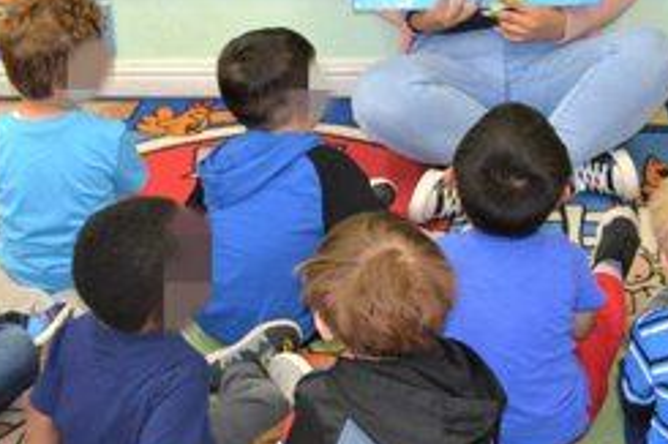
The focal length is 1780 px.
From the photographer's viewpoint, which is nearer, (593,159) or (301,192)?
(301,192)

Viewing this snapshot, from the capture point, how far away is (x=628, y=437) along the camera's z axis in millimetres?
2976

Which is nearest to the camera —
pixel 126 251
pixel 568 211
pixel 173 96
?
pixel 126 251

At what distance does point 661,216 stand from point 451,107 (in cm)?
113

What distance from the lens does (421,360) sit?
2500mm

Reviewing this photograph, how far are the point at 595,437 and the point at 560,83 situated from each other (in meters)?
1.08

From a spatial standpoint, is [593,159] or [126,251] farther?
[593,159]

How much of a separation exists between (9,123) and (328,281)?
0.96 m

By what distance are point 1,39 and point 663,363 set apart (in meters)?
1.30

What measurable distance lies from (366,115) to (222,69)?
2.37 feet

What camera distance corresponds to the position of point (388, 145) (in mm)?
3951

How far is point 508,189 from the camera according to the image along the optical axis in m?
2.77

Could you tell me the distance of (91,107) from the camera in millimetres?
4444

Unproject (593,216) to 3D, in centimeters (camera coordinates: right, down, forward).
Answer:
(55, -1, 376)

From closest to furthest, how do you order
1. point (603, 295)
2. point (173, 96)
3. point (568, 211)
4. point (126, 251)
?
point (126, 251)
point (603, 295)
point (568, 211)
point (173, 96)

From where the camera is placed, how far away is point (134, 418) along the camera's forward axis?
258 centimetres

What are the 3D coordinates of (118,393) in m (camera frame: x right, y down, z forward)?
(-0.30, 0.24, 2.58)

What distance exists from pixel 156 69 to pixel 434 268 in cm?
209

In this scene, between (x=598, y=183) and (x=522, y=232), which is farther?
(x=598, y=183)

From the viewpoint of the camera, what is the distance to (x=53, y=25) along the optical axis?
10.4 feet

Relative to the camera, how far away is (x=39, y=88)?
3.19 m

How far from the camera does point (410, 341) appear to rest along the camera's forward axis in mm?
2476

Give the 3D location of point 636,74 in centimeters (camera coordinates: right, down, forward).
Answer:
(66, -32, 382)
